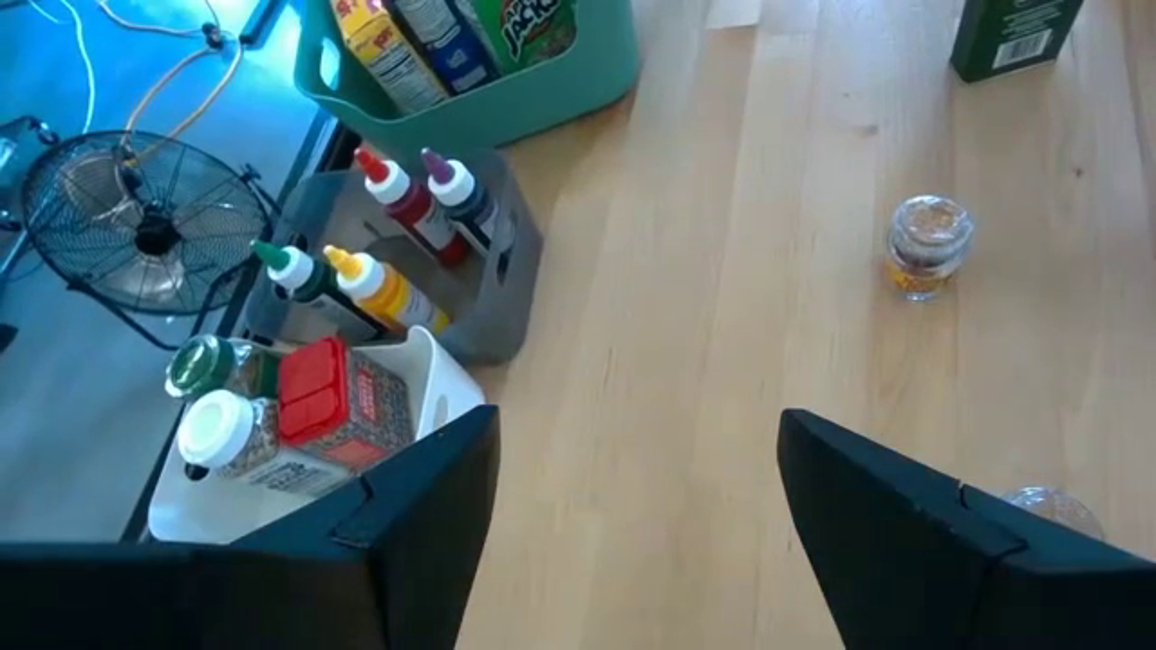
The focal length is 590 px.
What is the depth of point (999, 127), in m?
0.381
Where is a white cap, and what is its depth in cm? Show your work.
Location: (214, 430)
Opposite edges: (197, 464), (233, 393)
Span in pixels = √((233 - 197)² + (464 - 393)²) = 80 px
True span ≈ 4.4 cm
Depth = focal length × true span / span in pixels = 590 × 4.4 / 80 = 32.5 cm
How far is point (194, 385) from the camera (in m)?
0.366
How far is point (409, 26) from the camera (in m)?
0.476
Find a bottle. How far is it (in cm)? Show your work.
Location: (371, 280)
Opposite edges: (327, 245), (422, 326)
Span in pixels = √((422 - 327)² + (326 - 245)²) = 125 px
True span ≈ 8.4 cm
Depth = focal length × true span / span in pixels = 590 × 8.4 / 125 = 39.6 cm
